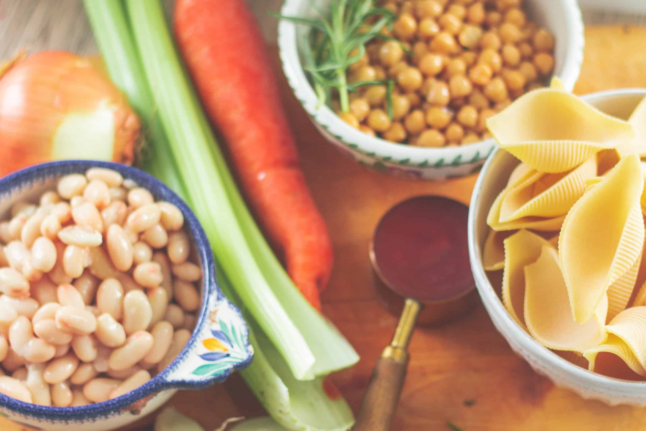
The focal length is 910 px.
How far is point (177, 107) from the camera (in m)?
0.402
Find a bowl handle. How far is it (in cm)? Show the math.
Location: (211, 348)
Edges: (183, 387), (238, 310)
Size in the image = √((238 − 183)² + (387 − 310)²) = 95 px
Real size ≈ 3.4 cm
Distance from the camera = focal length × real size ÷ size in the image = 910 × 3.4 ÷ 95 = 32.6 cm
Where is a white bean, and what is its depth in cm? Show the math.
Location: (136, 312)
Edges: (135, 332), (137, 290)
Size in the image = √((137 − 135)² + (332 − 290)²) = 42 px
Real size ≈ 1.5 cm
Distance from the camera = focal length × real size ÷ size in the image = 910 × 1.5 ÷ 42 = 32.5 cm
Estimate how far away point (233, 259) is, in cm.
37.6
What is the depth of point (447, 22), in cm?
40.8
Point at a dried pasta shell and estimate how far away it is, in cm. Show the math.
Location: (556, 130)
Edges: (486, 125), (634, 134)
Size in the image = √((634 − 486)² + (134 − 125)²) = 148 px
Real size ≈ 5.0 cm
Distance from the camera = focal length × real size ÷ size in the image = 910 × 5.0 ÷ 148 = 30.7 cm
